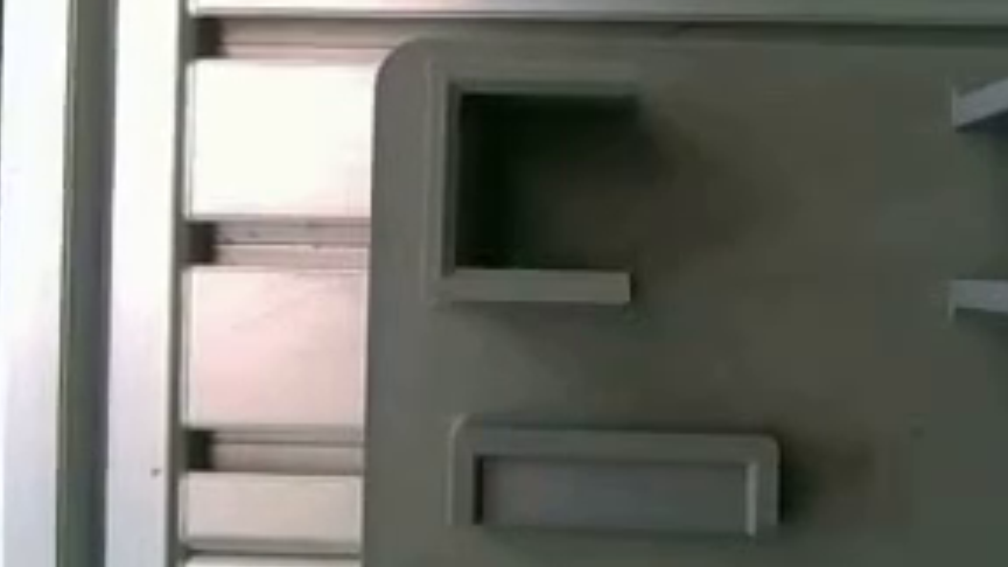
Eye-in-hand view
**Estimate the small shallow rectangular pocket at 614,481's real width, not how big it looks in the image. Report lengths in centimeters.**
about 2.0 centimeters

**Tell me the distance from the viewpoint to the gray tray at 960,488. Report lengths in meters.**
about 0.255 meters

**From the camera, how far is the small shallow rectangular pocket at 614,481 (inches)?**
about 9.8 inches

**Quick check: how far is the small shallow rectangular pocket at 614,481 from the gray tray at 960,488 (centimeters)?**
about 6.5 centimeters

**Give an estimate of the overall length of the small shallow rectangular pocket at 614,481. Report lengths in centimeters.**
about 5.8 centimeters

